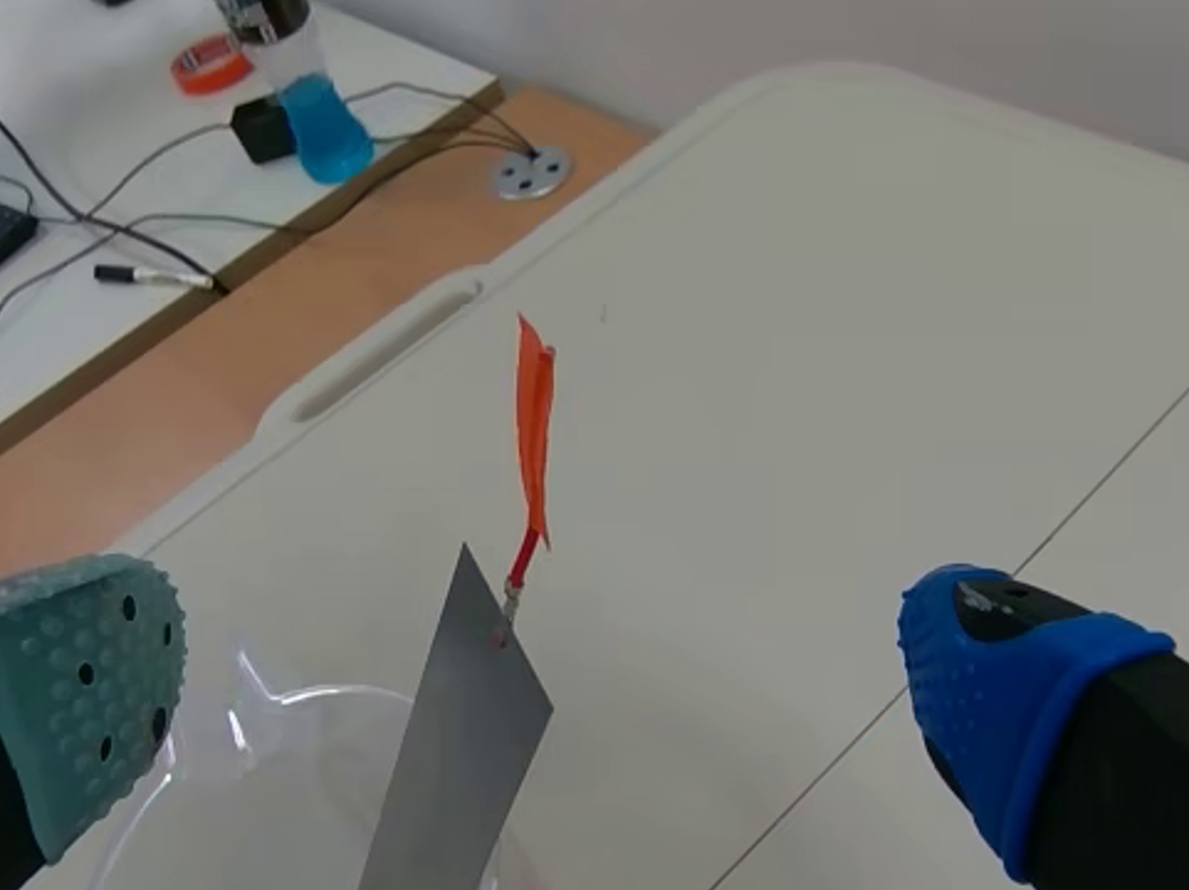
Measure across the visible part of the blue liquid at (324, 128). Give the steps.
Actual size ≈ 5.8 cm
Edges: (298, 146), (349, 112)
Size in pixels = sqrt((349 - 298)^2 + (146 - 112)^2) = 61 px
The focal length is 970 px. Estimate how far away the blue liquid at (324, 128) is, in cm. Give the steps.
Depth = focal length * actual size / size in pixels = 970 * 5.8 / 61 = 92.2 cm
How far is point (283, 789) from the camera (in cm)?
24.6
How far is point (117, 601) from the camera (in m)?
0.102
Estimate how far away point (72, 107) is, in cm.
109.5
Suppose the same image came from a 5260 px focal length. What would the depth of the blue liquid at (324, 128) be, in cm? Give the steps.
Depth = focal length * actual size / size in pixels = 5260 * 5.8 / 61 = 500.1 cm
